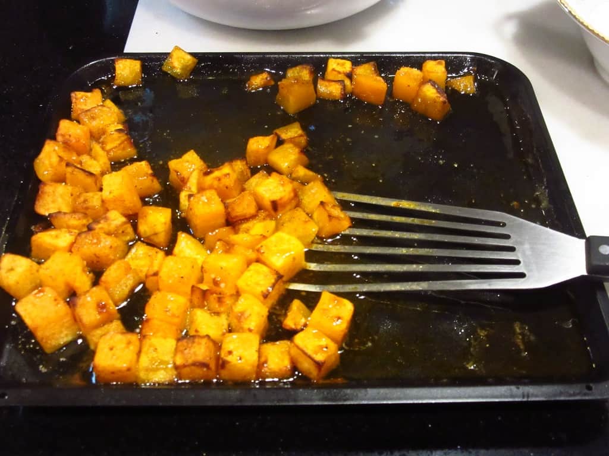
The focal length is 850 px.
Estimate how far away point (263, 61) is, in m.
0.58
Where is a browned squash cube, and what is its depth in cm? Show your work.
Position in the image: (47, 319)
Endpoints: (29, 295), (66, 343)
Size in the image = sqrt((66 - 29)**2 + (343 - 295)**2) = 61 px
True size ~ 3.1 cm
Distance from the camera = focal length * true size / size in the image = 850 * 3.1 / 61 = 43.2 cm
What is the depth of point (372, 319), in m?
0.46
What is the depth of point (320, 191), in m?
0.50
